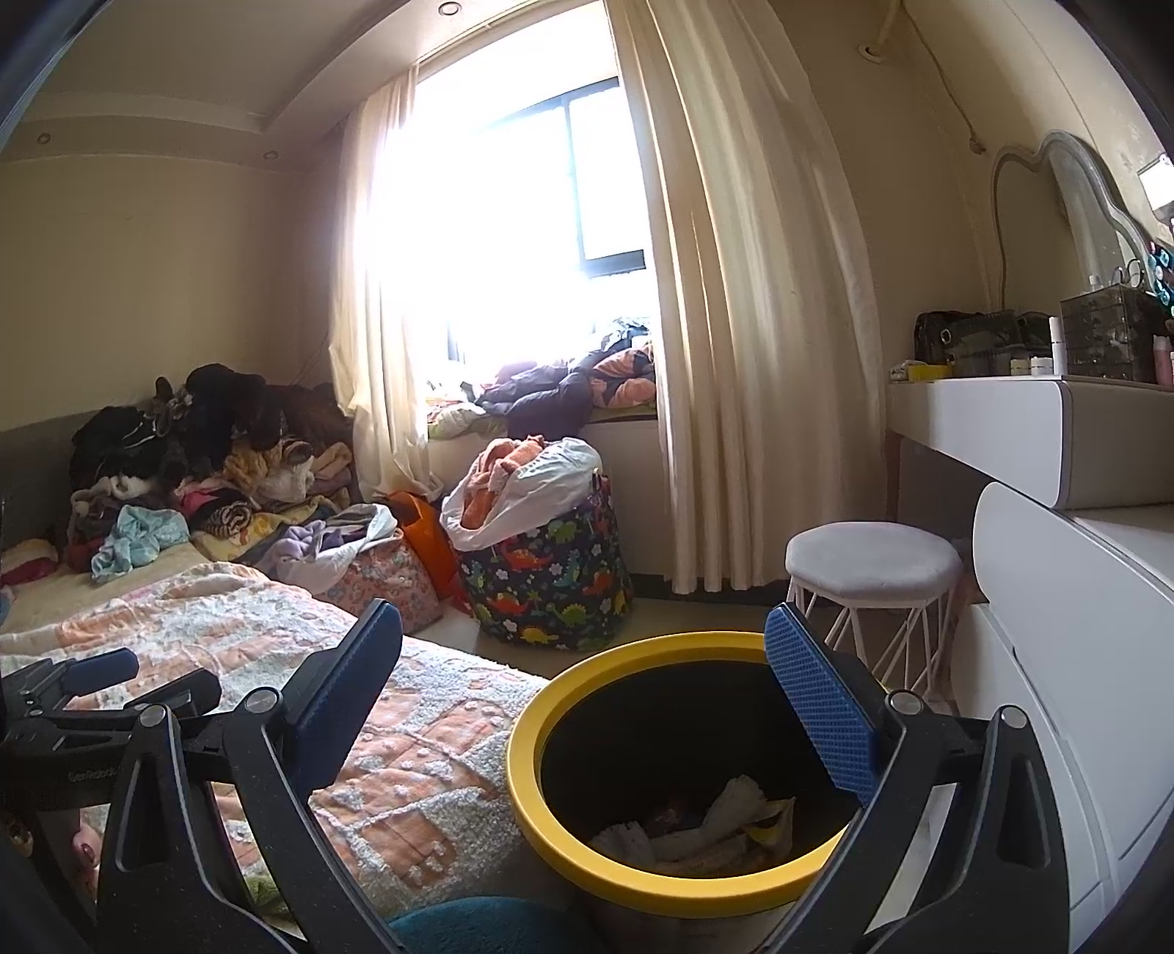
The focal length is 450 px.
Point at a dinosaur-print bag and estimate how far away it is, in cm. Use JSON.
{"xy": [556, 584], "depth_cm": 123.6}
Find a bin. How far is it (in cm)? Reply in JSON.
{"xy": [642, 723], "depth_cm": 36.1}
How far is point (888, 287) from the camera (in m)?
1.018
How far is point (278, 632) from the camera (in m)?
0.449
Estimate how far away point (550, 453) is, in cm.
130.0
